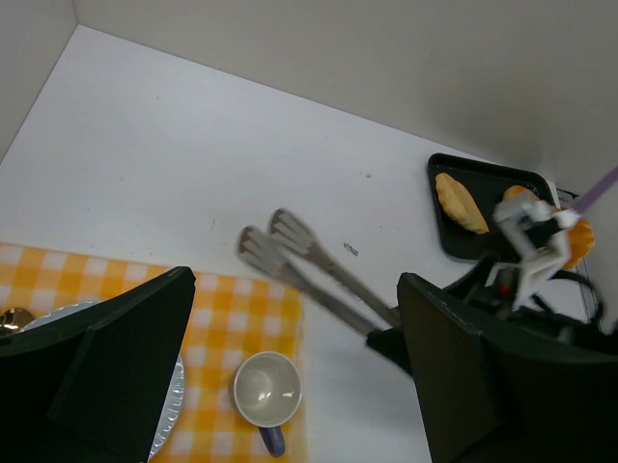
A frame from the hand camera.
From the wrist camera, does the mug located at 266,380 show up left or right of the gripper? I'm going with left.
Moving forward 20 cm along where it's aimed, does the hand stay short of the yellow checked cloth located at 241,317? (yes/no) no
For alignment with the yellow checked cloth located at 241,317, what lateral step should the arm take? Probably 9.0 cm left.
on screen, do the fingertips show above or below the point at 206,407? In the image, the fingertips are above the point at 206,407.
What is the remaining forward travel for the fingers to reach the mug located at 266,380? I'd say 8.4 cm.
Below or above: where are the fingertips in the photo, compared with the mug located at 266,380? The fingertips appear above the mug located at 266,380 in the photo.
